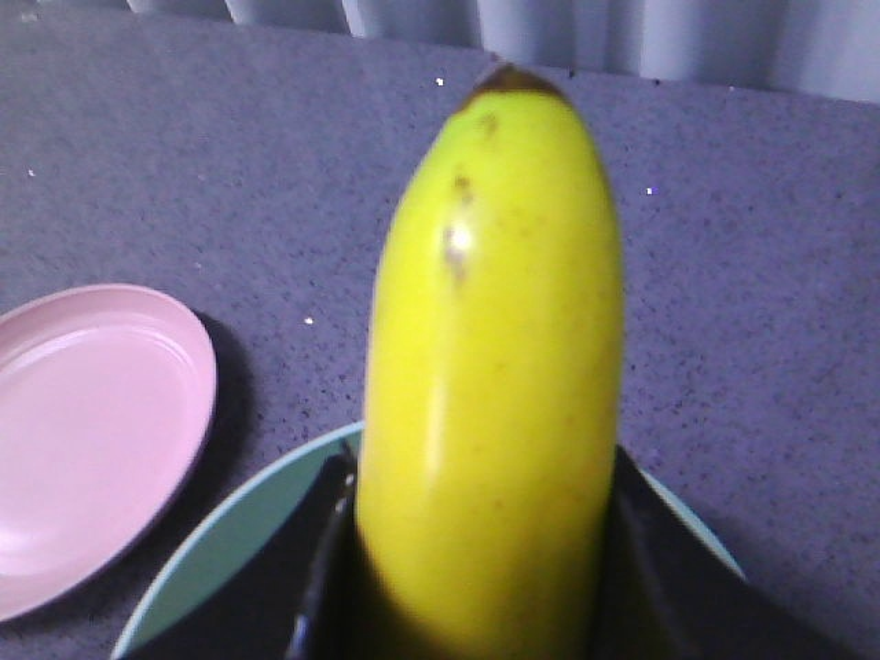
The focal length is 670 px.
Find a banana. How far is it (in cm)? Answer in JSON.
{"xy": [497, 326], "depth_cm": 7.8}
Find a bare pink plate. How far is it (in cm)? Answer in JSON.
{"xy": [107, 365], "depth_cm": 39.6}
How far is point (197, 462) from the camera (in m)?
0.334
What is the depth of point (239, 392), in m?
0.375
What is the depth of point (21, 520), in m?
0.347
